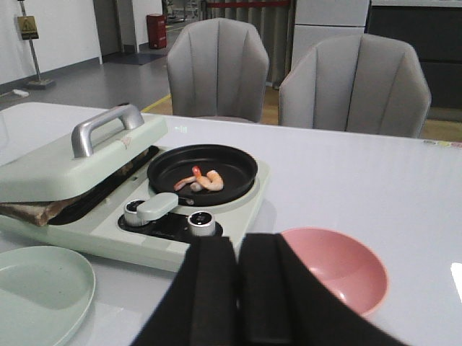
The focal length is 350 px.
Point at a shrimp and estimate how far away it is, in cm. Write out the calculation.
Pixel: (212, 182)
Edges: (194, 175), (223, 183)
Size in pixels = √((223 - 194)² + (183 - 175)²) = 30 px
True size ≈ 4.3 cm
Distance = focal length · true size / size in pixels = 350 · 4.3 / 30 = 50.2 cm
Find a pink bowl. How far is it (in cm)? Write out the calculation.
Pixel: (342, 263)
Edges: (307, 227), (381, 301)
Size in pixels = √((381 - 307)² + (301 - 227)²) = 105 px
True size ≈ 12.1 cm
Distance = focal length · true size / size in pixels = 350 · 12.1 / 105 = 40.3 cm
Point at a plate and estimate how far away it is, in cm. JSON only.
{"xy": [47, 281], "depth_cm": 42.7}
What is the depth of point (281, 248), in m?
0.101
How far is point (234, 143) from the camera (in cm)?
80.2
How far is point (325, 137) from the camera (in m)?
0.836
